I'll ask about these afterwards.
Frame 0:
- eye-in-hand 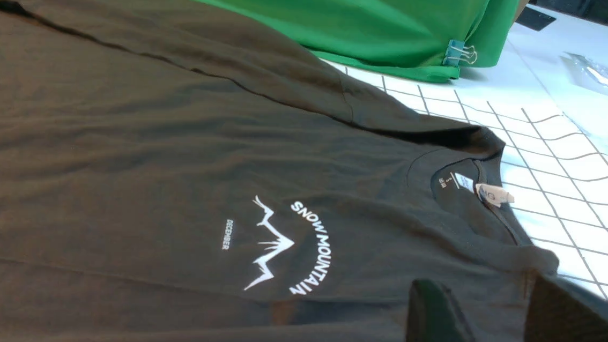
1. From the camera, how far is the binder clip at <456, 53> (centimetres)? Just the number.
63.9
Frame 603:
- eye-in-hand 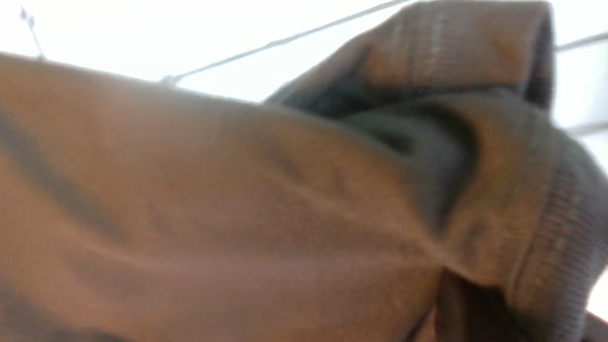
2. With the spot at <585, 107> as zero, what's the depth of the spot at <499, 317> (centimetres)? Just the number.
-10.6
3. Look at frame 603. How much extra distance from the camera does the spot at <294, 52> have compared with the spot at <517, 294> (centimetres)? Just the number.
9.9
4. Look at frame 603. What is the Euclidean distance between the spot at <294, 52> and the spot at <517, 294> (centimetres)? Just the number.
13.0
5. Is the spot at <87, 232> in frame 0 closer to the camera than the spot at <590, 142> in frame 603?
nope
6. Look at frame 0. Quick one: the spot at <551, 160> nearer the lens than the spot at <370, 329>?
nope
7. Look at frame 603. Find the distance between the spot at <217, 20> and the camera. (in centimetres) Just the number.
18.1
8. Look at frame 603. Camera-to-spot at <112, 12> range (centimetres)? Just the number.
18.1
